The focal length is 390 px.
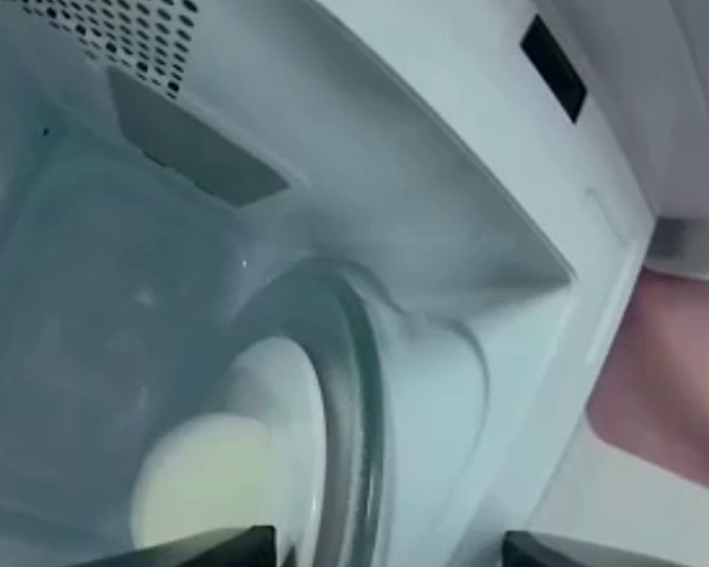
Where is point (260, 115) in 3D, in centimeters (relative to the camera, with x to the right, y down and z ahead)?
(-2.4, -4.2, 9.5)

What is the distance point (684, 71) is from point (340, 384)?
0.417ft

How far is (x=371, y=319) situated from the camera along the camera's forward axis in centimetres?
13.7

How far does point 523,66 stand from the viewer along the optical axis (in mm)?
69

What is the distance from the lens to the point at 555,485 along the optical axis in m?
0.11

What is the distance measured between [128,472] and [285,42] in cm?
32.7

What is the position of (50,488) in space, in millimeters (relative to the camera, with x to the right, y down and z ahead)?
(-239, 146, 237)

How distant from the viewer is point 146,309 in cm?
27.1

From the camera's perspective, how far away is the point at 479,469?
0.08m

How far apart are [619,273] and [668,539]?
7.7 cm

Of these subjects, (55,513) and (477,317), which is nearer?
(477,317)

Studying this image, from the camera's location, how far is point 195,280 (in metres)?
0.28

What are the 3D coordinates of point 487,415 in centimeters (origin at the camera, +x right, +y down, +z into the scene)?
(3.3, 3.2, 8.9)

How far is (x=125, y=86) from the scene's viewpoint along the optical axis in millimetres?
118

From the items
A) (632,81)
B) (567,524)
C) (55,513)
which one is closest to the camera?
(632,81)

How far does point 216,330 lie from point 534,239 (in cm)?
26.4

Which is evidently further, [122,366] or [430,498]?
[122,366]

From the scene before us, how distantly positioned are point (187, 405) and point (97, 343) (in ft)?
0.27

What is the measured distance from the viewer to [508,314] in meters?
0.10

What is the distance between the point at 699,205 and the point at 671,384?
54 millimetres

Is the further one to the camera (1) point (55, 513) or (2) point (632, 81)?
(1) point (55, 513)

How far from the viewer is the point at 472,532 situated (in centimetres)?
8.0

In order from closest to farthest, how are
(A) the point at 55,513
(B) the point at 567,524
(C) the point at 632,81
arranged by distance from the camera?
(C) the point at 632,81 < (B) the point at 567,524 < (A) the point at 55,513
